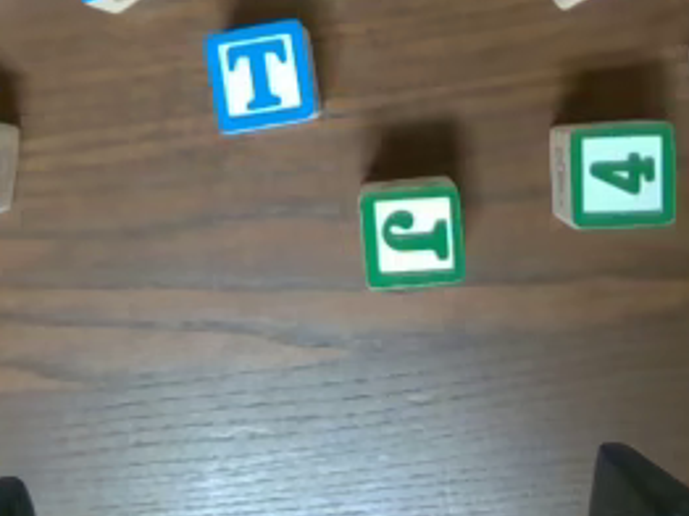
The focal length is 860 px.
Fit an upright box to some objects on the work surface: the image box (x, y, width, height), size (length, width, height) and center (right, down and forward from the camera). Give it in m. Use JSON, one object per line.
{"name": "green letter block", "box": [550, 121, 126, 108], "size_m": [0.032, 0.030, 0.030], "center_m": [0.081, -0.027, 0.269]}

